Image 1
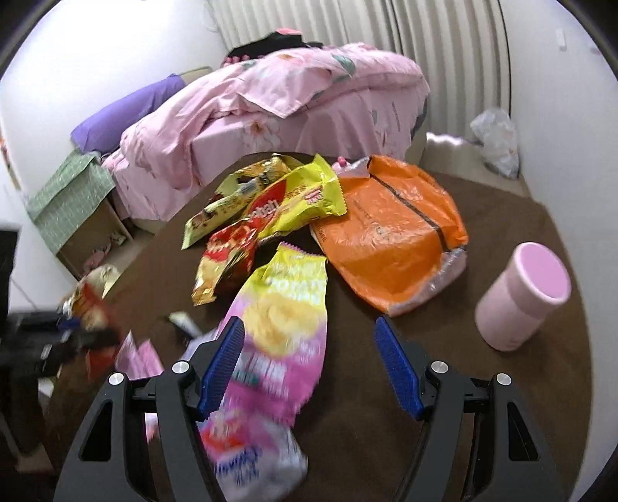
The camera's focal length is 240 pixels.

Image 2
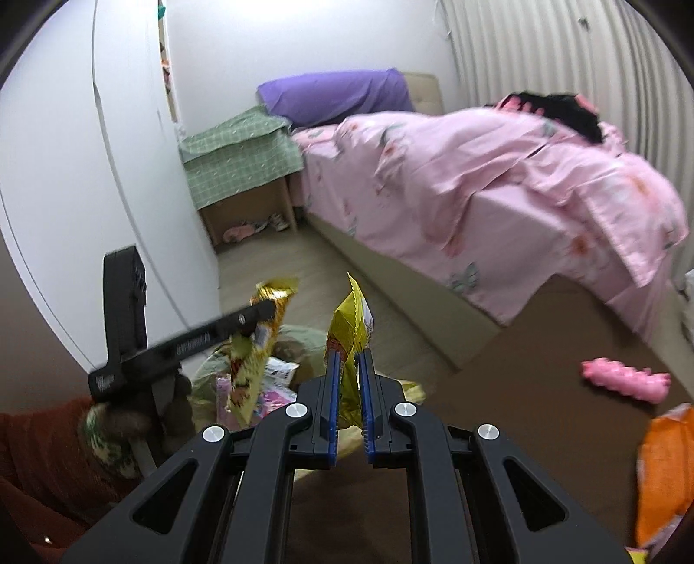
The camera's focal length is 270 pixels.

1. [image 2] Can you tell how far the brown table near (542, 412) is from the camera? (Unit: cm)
It's roughly 18.2 centimetres from the lens.
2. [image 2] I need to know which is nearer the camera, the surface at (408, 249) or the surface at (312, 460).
The surface at (312, 460) is in front.
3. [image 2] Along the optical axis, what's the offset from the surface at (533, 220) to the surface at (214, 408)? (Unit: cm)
That's about -8.0 centimetres.
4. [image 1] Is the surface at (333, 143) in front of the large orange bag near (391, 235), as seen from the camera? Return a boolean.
false
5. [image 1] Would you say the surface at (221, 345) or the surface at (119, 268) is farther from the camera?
the surface at (119, 268)
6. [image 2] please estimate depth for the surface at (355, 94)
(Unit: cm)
155.8 centimetres or so.
